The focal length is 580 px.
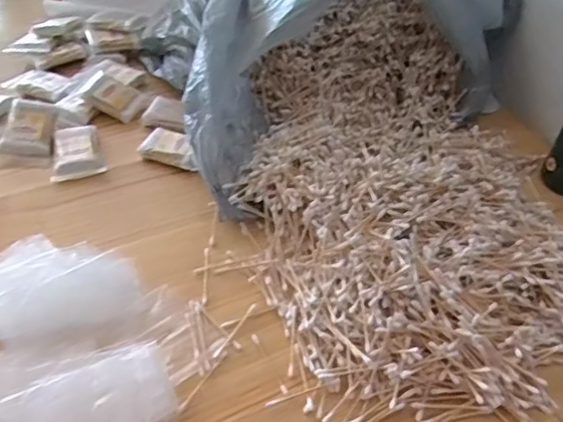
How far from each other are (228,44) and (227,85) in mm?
62

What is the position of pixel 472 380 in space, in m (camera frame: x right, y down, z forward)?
(0.166, 0.147, 0.501)

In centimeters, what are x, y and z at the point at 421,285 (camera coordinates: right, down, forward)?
(13.0, 6.9, 53.5)

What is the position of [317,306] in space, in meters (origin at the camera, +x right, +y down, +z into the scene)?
(0.034, 0.092, 0.556)

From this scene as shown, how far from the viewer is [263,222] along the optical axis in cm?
65.2

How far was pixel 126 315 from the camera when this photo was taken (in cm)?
55.7

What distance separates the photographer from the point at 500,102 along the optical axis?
0.784 m

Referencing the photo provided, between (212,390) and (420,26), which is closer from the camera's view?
(212,390)

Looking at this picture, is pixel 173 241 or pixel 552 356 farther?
pixel 173 241

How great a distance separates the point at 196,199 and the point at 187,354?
0.745 feet

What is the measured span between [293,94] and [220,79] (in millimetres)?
131

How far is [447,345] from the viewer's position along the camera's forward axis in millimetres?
513

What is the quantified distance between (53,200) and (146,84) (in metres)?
0.244

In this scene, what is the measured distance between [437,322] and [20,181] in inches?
19.17

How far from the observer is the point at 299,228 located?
624 millimetres

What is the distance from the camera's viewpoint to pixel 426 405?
50.3cm

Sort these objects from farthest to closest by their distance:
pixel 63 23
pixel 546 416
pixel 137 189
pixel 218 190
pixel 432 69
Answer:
pixel 63 23
pixel 432 69
pixel 137 189
pixel 218 190
pixel 546 416

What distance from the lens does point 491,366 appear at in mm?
503

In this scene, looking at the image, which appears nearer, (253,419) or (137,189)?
(253,419)

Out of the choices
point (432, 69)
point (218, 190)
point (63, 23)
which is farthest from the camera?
point (63, 23)

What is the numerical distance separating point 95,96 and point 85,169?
0.389 feet

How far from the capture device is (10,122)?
2.379 feet

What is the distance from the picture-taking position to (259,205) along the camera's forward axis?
648 mm
